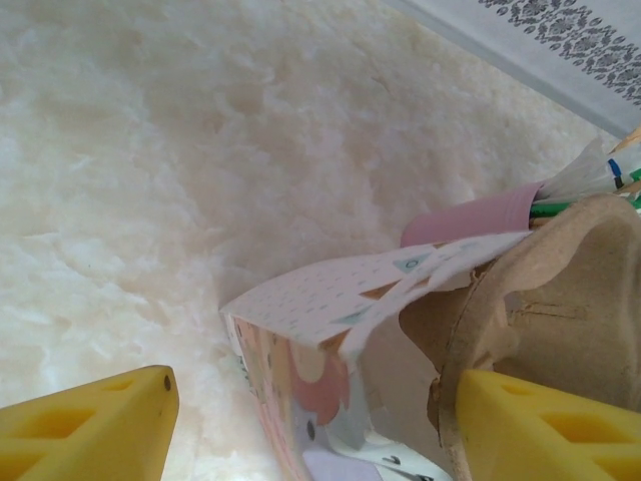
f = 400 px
the spot at pixel [579, 179] z distance from camera (centimeters):
27.7
the spot at pixel [57, 190] observed depth (centimeters):
30.1
the carrier @ [566, 301] compared to the spot at pixel [232, 15], nearer:
carrier @ [566, 301]
the spot at pixel [292, 49] depth (from camera) (centimeters):
42.0
camera depth of the spot at pixel [236, 364] (centimeters):
34.3
farther from lens, the spot at pixel [164, 314] or the spot at pixel [462, 333]:
spot at pixel [164, 314]
the carrier @ [566, 301] distance from the spot at pixel [164, 314] (centimeters):
28.2
